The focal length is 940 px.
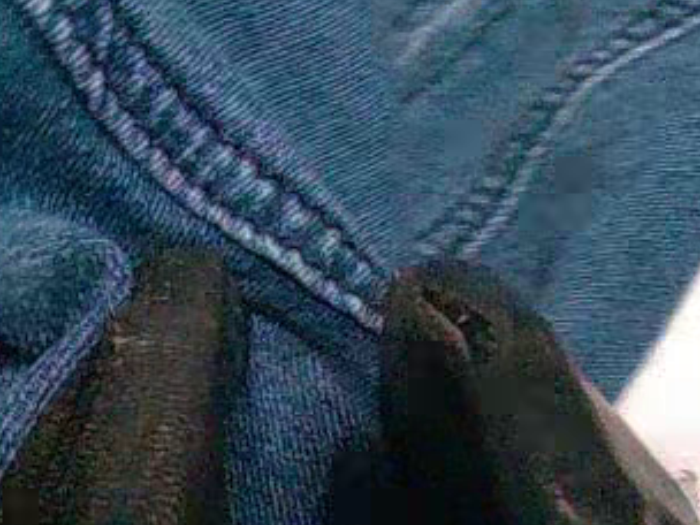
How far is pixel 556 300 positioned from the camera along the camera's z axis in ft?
0.459

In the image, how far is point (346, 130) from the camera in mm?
120

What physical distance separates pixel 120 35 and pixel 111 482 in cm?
5.2

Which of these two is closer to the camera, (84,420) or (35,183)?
(84,420)

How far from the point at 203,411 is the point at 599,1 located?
13.3cm

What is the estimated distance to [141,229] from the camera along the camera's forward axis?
0.326ft

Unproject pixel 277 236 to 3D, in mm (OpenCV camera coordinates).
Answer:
(-8, -3, 103)

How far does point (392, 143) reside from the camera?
12.7 centimetres

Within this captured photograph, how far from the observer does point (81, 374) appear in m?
0.073

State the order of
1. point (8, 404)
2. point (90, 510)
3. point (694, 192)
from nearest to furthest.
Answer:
1. point (90, 510)
2. point (8, 404)
3. point (694, 192)

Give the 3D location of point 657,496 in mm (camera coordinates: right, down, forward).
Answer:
(21, 16, 67)

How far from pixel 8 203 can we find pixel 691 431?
98 millimetres

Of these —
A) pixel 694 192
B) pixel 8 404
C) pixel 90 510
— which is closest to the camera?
pixel 90 510

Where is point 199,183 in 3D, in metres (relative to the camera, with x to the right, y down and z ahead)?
(-0.016, -0.009, 0.100)

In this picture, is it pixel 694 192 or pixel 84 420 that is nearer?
pixel 84 420

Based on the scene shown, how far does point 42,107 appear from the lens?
3.64 inches

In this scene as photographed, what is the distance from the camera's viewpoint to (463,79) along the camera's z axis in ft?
0.569

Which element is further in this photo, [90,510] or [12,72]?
[12,72]

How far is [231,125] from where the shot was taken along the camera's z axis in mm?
102

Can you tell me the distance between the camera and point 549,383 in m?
0.074

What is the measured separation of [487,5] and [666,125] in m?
0.052

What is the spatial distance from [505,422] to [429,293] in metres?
0.023
